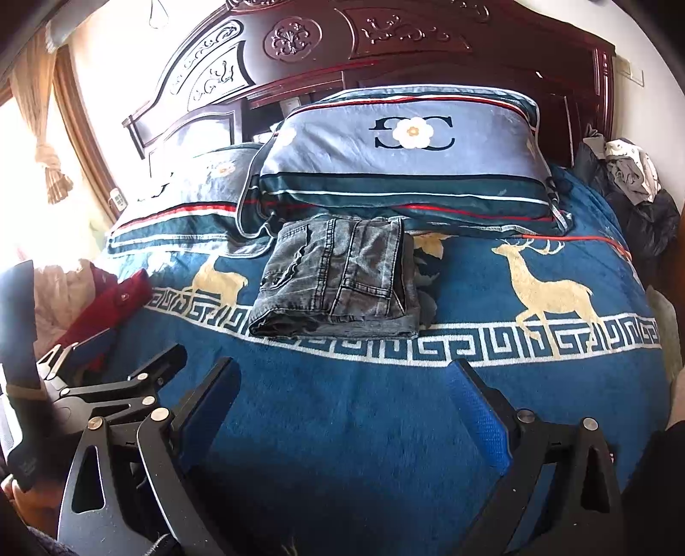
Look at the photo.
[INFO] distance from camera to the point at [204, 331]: 15.1 inches
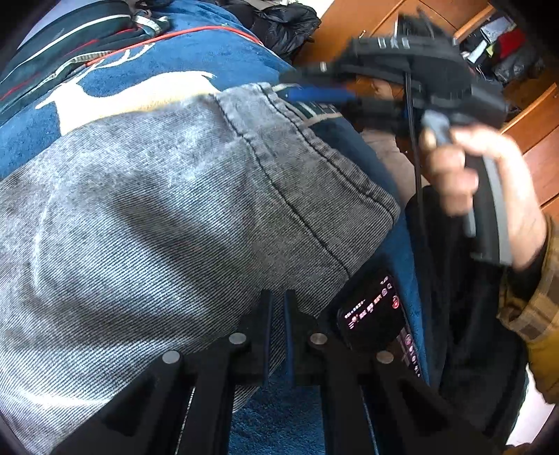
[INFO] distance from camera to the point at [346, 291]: 5.8 inches
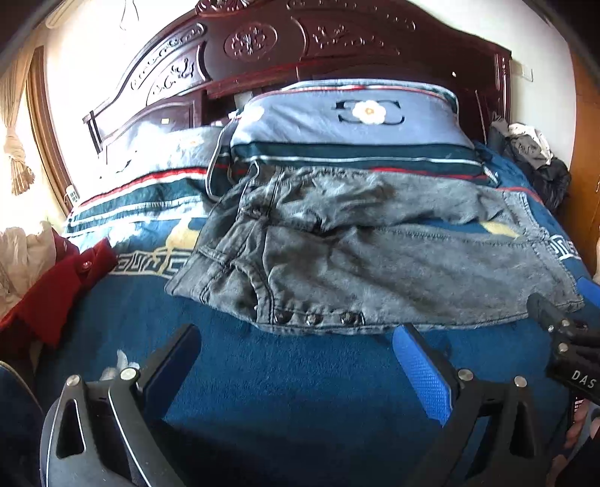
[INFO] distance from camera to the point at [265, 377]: 7.4 inches
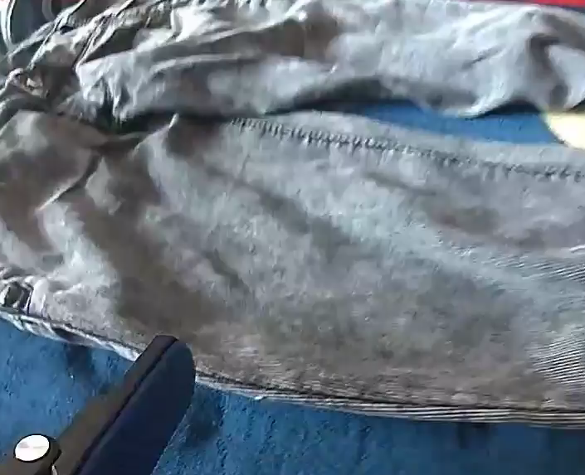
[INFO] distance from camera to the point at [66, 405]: 7.9 inches
